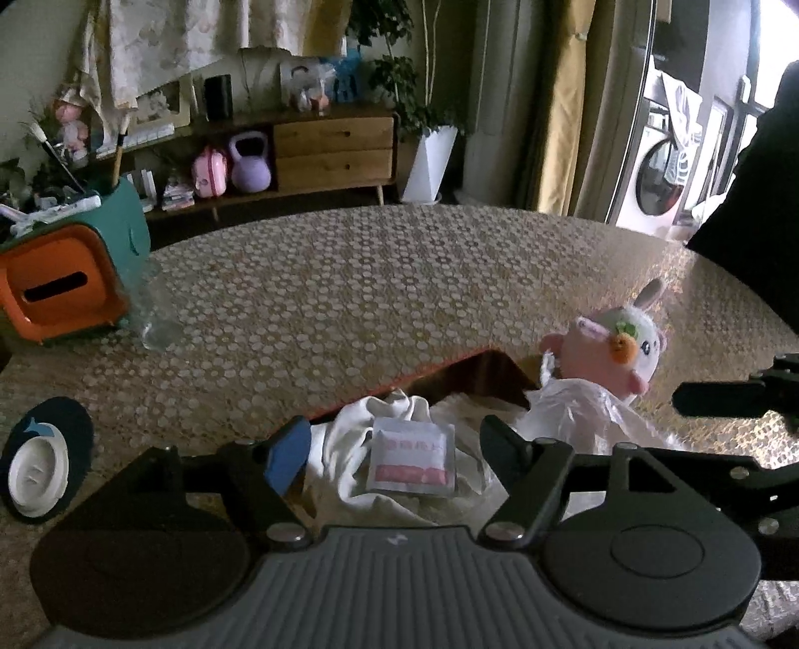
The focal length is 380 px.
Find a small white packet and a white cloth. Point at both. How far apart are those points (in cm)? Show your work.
Small white packet: pixel (412, 458), depth: about 19.6 cm
White cloth: pixel (337, 496), depth: about 17.7 cm
Difference in the image plane: about 4.2 cm
Depth difference = 19.6 - 17.7 = 1.9 cm
Distance = sqrt(difference in the image plane^2 + depth difference^2) = sqrt(4.2^2 + 1.9^2) = 4.6 cm
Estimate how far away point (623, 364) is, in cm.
24.6
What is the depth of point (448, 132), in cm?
148.9
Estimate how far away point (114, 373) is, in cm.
29.7
